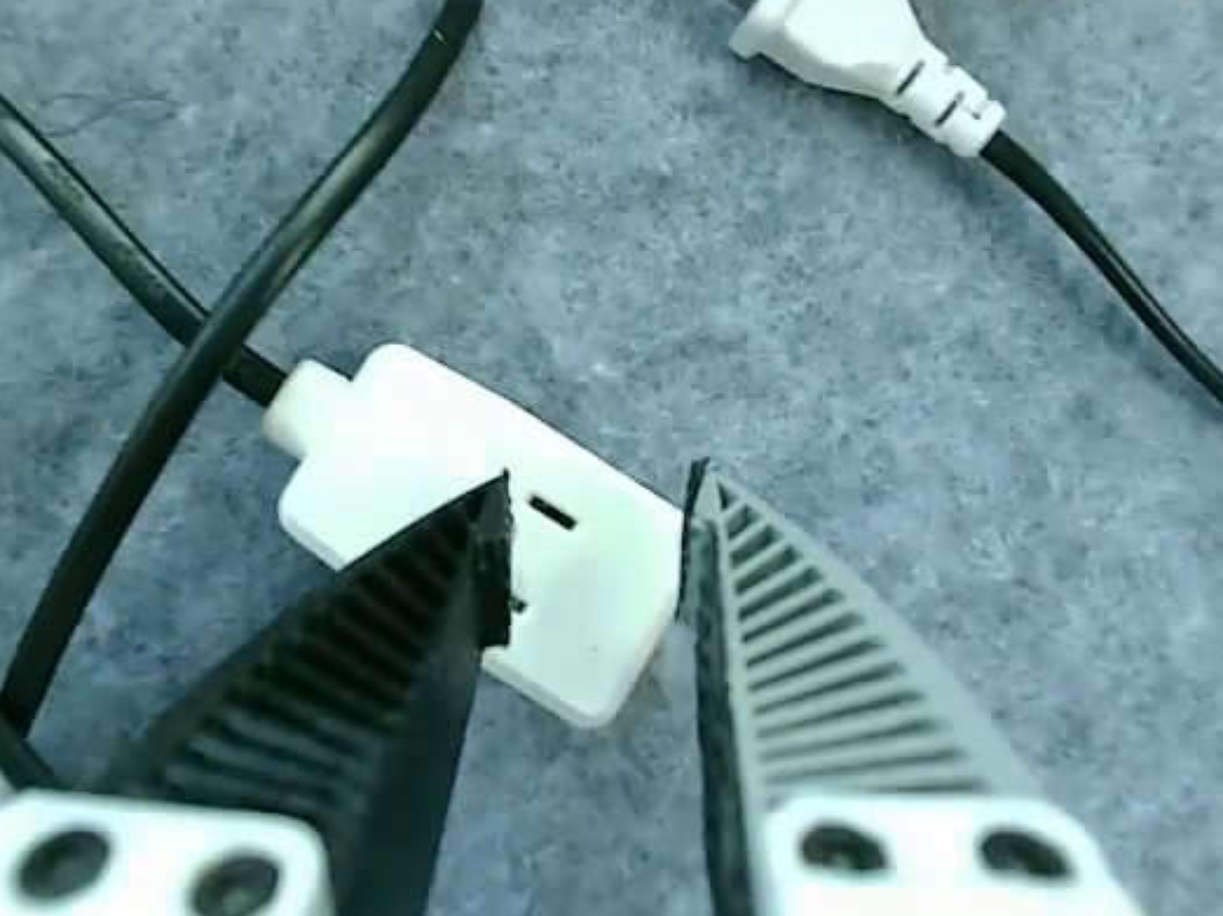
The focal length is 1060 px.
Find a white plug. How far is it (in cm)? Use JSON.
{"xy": [390, 443], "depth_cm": 13.6}
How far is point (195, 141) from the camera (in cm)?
15.4
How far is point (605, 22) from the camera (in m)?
0.161
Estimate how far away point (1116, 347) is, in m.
0.166
